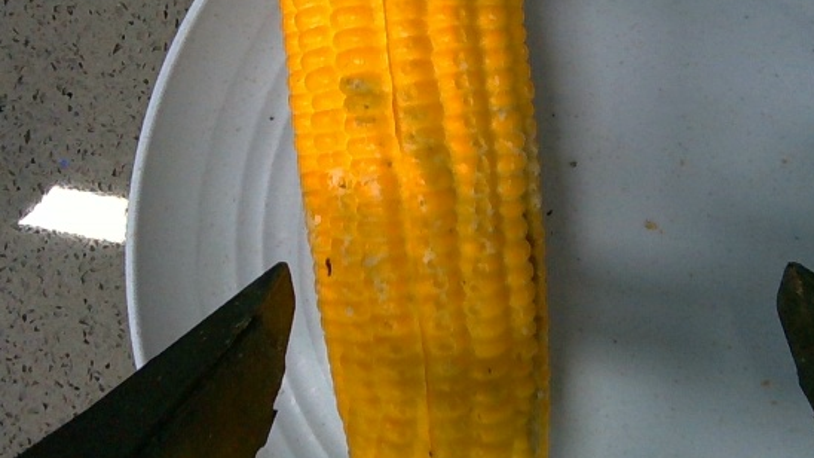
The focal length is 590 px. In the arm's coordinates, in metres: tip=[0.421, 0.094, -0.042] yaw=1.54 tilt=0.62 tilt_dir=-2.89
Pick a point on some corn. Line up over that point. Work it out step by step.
Corn: at (409, 155)
Spot straight below the gripper: (527, 272)
Error right in the picture ≈ -0.021 m
Error up in the picture ≈ 0.020 m
Picture right, in the arm's axes = (cos(yaw), sin(yaw)) = (cos(1.54), sin(1.54)) = (0.031, 1.000)
Picture up, in the arm's axes = (-sin(yaw), cos(yaw)) = (-1.000, 0.031)
Move = error right × picture right + error up × picture up = -0.021 × (0.031, 1.000) + 0.020 × (-1.000, 0.031) = (-0.021, -0.020) m
Goal = tip + move = (0.421, 0.094) + (-0.021, -0.020) = (0.400, 0.074) m
Length of the move = √((-0.021)² + (-0.020)²) = 0.029 m
Lined up already (within 0.02 m)? 0.029 ≥ 0.02, so no
